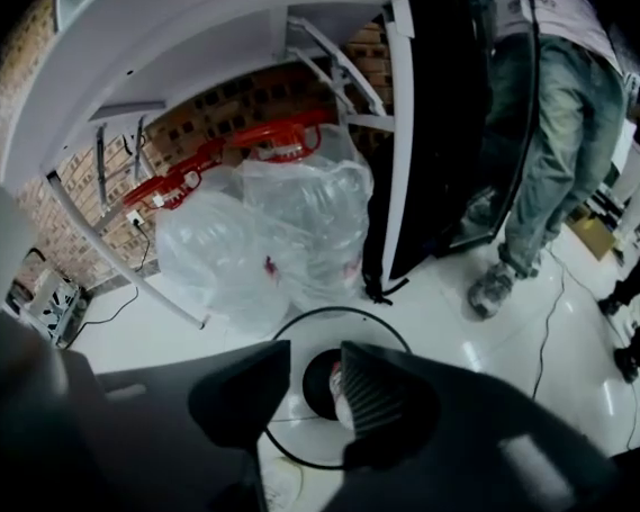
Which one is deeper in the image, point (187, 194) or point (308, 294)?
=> point (308, 294)
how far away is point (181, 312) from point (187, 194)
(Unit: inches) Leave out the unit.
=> 18.0
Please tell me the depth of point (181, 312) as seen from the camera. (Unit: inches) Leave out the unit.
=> 19.2
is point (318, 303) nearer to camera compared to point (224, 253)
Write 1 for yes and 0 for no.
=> 0
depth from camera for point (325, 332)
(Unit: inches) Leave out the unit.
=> 20.0
